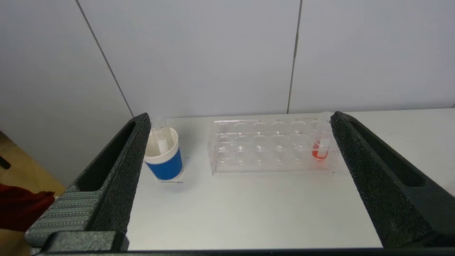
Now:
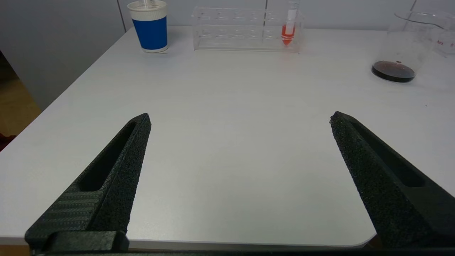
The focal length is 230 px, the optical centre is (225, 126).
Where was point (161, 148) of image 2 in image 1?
out of view
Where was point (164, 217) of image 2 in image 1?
out of view
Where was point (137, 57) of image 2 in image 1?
[153, 190]
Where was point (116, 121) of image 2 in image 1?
out of view
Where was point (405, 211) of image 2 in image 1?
on the gripper
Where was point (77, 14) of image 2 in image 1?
[92, 111]
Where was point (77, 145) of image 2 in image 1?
out of view
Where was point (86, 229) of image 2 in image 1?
on the gripper
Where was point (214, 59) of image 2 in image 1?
[236, 194]
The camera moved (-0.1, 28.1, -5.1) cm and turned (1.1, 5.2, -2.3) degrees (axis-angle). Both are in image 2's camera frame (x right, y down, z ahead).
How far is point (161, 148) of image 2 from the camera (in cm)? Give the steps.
Match in image 1: out of view, so can't triangulate
Depth by eye ≈ 29.2 cm
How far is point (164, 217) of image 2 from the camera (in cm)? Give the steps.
Match in image 1: out of view, so can't triangulate
Depth by eye ≈ 22.4 cm
